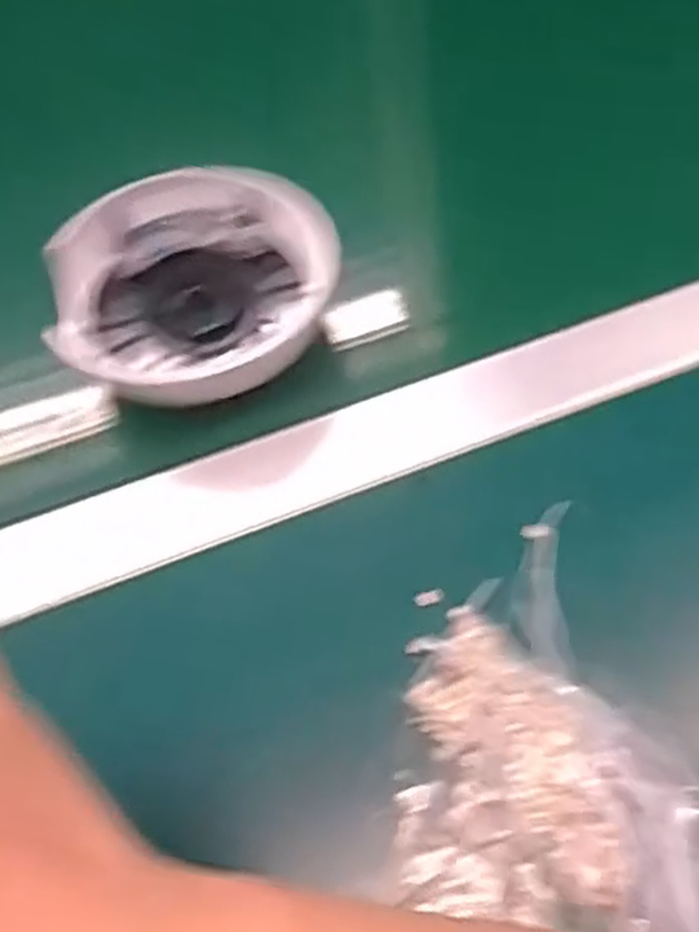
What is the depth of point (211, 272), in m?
0.378
